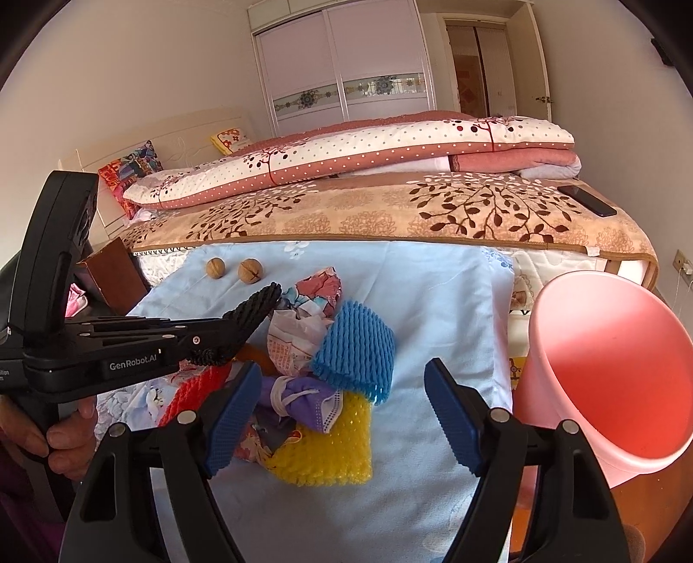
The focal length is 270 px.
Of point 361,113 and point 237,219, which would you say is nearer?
point 237,219

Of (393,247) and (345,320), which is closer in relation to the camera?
(345,320)

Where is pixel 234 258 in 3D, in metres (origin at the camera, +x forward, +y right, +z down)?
(0.428, -0.187, -0.061)

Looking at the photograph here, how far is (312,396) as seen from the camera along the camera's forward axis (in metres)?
0.156

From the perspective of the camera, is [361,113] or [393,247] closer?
[393,247]

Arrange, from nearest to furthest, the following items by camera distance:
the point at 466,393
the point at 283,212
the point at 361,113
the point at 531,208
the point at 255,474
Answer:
the point at 466,393
the point at 255,474
the point at 531,208
the point at 283,212
the point at 361,113

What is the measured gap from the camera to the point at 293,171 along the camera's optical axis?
2.273 ft

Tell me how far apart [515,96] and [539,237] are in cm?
342.6

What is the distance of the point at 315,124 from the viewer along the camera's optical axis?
2.411 metres

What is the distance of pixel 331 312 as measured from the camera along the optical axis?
0.267 m

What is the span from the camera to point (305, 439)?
145 mm

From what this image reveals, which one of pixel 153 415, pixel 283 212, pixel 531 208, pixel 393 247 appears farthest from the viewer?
pixel 283 212

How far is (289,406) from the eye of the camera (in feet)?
0.518

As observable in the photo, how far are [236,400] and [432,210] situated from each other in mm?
444

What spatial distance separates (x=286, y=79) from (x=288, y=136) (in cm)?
123.1

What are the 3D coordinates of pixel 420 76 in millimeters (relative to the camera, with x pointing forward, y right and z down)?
(1780, 703, -2012)

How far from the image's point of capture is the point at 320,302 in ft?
0.824

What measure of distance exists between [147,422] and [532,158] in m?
0.858

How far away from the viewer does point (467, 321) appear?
0.741ft

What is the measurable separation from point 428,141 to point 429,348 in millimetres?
535

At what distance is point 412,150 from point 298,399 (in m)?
0.612

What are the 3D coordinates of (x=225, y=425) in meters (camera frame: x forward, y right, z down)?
(0.074, -0.039, 0.044)

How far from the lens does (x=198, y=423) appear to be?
67 millimetres
